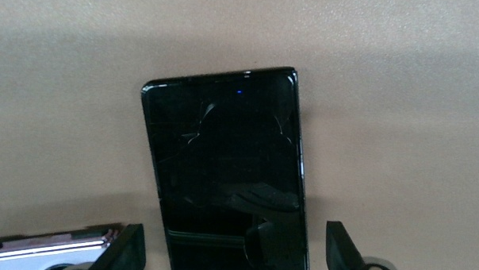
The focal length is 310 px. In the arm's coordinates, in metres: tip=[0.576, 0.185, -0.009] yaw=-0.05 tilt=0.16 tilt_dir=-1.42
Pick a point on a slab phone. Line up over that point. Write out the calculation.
Slab phone: pixel (232, 264)
Spot straight below the gripper: (236, 228)
Error right in the picture ≈ -0.003 m
Error up in the picture ≈ -0.014 m
Picture right, in the arm's axes = (cos(yaw), sin(yaw)) = (cos(-0.05), sin(-0.05)) = (0.999, -0.050)
Picture up, in the arm's axes = (-sin(yaw), cos(yaw)) = (0.050, 0.999)
Move = error right · picture right + error up · picture up = -0.003 · (0.999, -0.050) + (-0.014) · (0.050, 0.999) = (-0.004, -0.014) m
New position = tip + move = (0.576, 0.185) + (-0.004, -0.014) = (0.572, 0.171) m
Length of the move = √((-0.004)² + (-0.014)²) = 0.015 m
Lined up already (within 0.02 m)? 0.015 < 0.02, so yes
